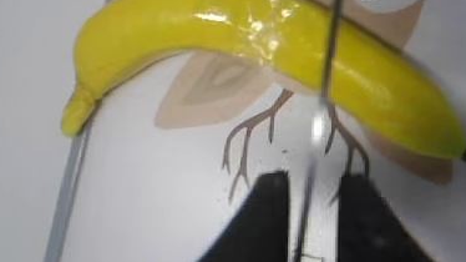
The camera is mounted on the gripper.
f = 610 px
Operator check: the banana at pixel x=216, y=21 left or right of TCP?
Options: right | left
left
Forward distance along the approach axis, fingertips to the banana at pixel x=216, y=21?
Options: 31.1 centimeters | 67.2 centimeters | 14.4 centimeters
14.4 centimeters
